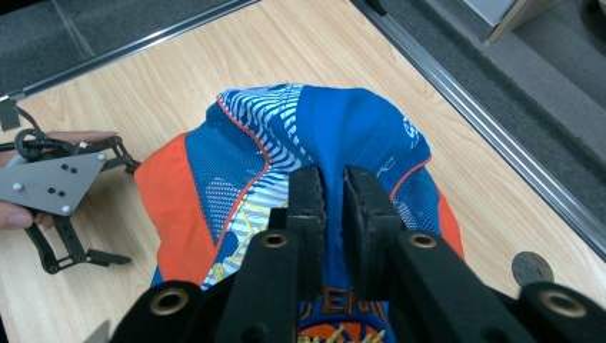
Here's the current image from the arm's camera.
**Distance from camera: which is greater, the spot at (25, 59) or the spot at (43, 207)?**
spot at (25, 59)

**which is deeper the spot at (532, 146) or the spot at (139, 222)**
spot at (532, 146)

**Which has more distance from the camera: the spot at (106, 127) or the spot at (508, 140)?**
spot at (508, 140)

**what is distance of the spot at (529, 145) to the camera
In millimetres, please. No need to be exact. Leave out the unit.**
1123

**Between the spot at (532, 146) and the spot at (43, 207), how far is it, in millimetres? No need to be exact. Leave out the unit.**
1366

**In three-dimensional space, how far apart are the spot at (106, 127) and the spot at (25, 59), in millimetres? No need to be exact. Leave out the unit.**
1150

